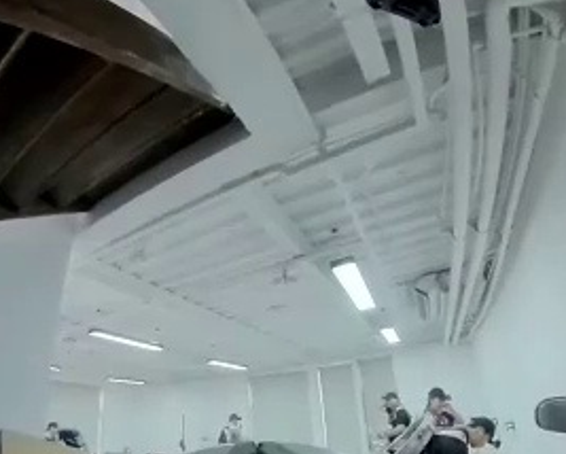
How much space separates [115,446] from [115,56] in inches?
237.20

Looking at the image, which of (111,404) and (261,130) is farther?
(111,404)

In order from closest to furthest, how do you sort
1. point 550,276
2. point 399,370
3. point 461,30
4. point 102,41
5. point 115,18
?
point 102,41 → point 115,18 → point 461,30 → point 550,276 → point 399,370

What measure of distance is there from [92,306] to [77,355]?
1.58 metres

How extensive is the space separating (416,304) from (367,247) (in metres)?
2.18

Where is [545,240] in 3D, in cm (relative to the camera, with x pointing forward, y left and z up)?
(181.5, -171.4, -2.5)

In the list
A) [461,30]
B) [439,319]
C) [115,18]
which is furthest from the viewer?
[439,319]

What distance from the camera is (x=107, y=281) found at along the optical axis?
8.542ft

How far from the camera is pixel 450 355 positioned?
4.75 m

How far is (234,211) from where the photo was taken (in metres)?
2.30

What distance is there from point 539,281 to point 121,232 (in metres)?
2.95

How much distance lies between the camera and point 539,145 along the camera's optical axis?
1.62 meters

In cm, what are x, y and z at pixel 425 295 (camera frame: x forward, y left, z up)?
(345.3, -162.5, -74.0)

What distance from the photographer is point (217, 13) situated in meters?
0.98

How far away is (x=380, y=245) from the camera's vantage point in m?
2.86

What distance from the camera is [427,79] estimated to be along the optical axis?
130.7 cm

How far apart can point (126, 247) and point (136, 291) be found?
651 mm

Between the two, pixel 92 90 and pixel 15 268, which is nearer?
pixel 92 90

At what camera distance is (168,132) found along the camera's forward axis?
139.5 cm

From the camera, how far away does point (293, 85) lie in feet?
4.08

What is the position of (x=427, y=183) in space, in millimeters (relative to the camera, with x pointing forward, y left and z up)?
(2198, -1006, 323)

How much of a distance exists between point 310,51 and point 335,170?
1.939ft

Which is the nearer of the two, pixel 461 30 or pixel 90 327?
pixel 461 30
